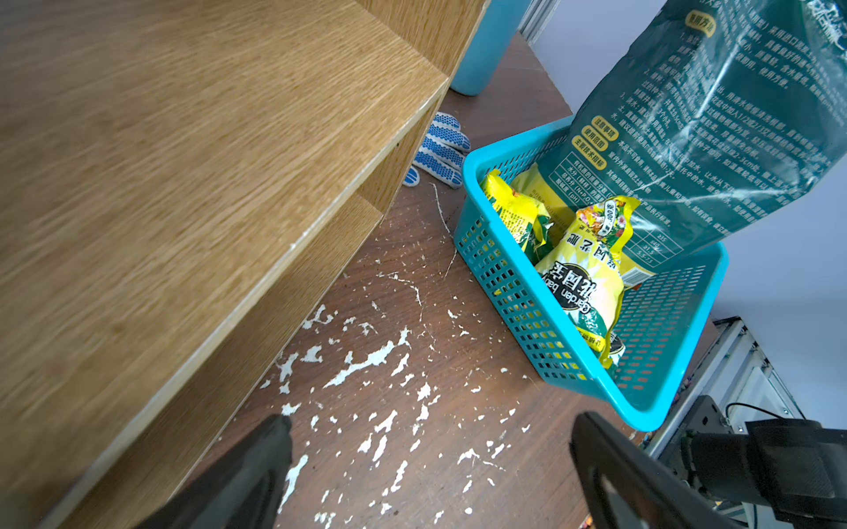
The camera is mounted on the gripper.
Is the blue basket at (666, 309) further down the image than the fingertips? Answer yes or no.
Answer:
No
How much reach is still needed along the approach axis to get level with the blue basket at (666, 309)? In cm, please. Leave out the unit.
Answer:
22.5
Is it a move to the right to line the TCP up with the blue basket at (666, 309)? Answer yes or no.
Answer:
Yes
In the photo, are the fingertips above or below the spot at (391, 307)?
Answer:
Below
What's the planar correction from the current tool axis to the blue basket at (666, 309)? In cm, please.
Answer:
28.2 right, 11.7 down
